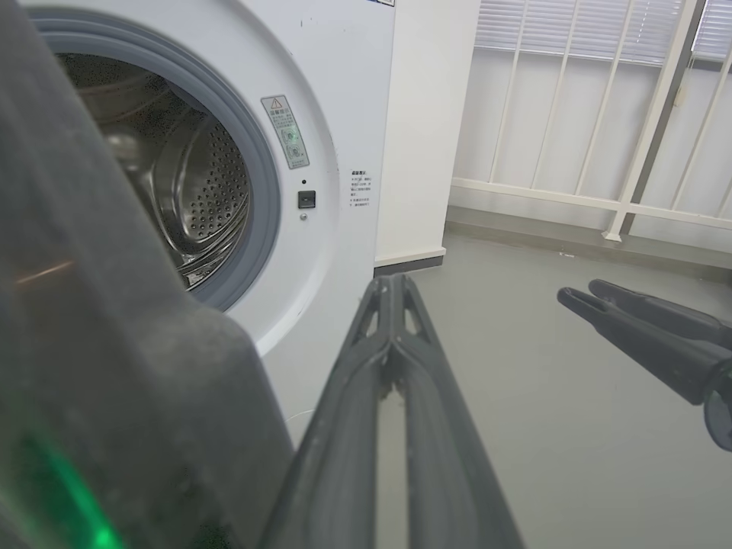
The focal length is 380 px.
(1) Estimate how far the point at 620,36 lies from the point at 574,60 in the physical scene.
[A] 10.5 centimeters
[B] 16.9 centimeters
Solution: B
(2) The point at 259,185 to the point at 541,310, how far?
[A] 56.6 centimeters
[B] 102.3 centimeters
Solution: B
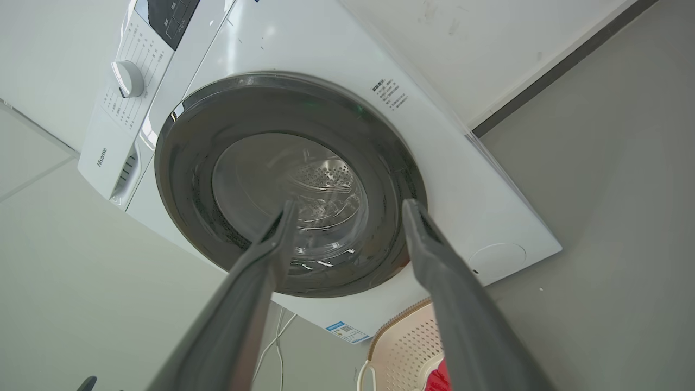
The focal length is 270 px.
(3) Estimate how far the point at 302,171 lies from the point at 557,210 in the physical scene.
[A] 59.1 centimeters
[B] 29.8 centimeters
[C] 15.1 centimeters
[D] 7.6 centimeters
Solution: A
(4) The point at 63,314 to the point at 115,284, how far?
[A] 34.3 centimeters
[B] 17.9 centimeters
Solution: B
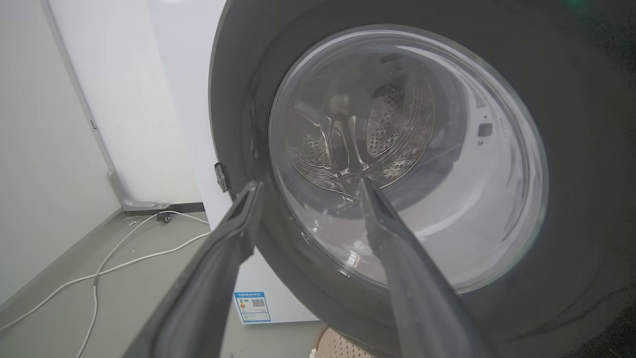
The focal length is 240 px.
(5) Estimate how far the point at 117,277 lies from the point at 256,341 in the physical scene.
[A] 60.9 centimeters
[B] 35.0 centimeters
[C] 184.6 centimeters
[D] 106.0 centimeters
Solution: A
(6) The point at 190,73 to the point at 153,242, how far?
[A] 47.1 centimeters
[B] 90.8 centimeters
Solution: B
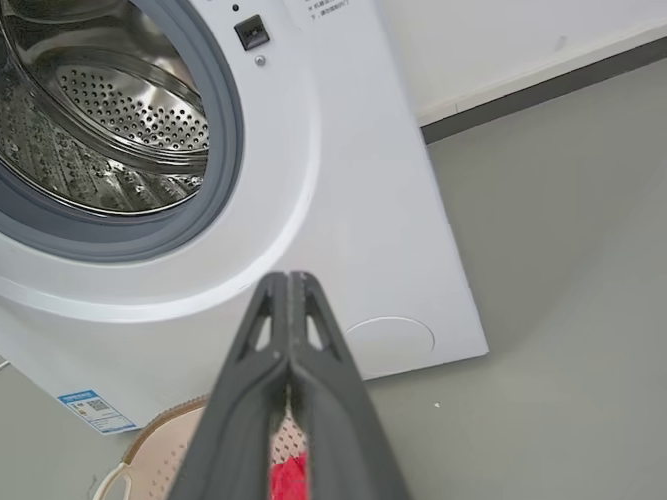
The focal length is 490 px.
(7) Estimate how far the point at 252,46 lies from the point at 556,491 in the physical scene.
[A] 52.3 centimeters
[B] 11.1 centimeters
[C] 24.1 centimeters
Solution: A
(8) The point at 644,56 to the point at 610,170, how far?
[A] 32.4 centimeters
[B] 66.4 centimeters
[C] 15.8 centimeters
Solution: A
